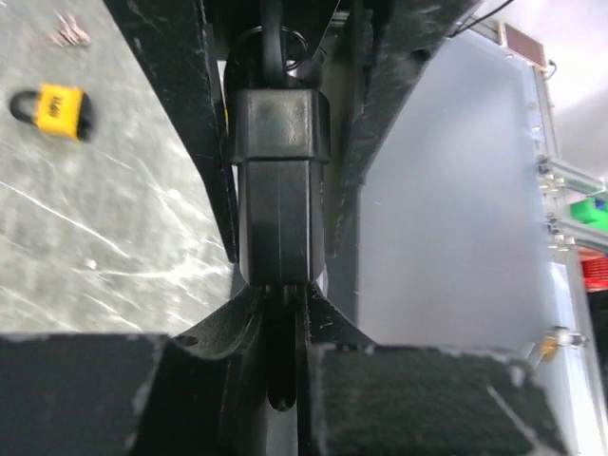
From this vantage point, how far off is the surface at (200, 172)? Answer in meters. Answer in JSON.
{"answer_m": 0.108}
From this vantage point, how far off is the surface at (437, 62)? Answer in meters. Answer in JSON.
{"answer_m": 0.649}
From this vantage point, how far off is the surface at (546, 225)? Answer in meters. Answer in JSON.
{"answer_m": 0.651}
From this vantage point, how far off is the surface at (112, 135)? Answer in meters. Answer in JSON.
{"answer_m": 0.388}
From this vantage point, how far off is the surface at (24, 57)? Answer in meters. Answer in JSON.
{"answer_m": 0.374}
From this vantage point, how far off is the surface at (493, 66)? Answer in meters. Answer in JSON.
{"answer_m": 0.721}
